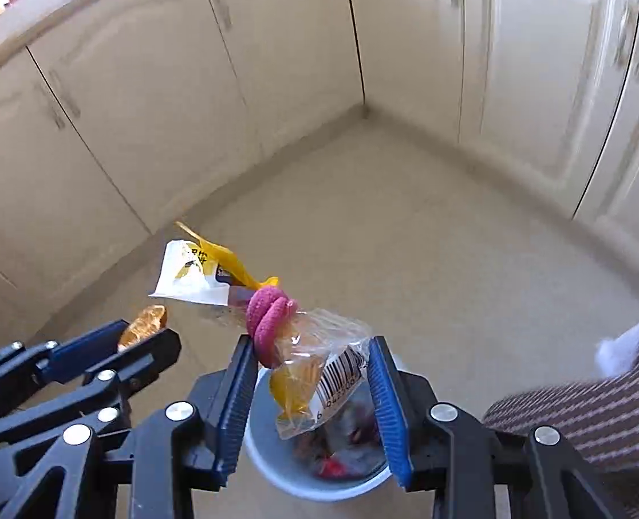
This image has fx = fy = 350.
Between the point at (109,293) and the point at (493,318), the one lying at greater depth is the point at (109,293).
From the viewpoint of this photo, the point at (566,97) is 55.3 cm away.
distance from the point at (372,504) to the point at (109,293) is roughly 93.4 cm
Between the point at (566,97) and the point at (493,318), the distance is 52.3 cm.
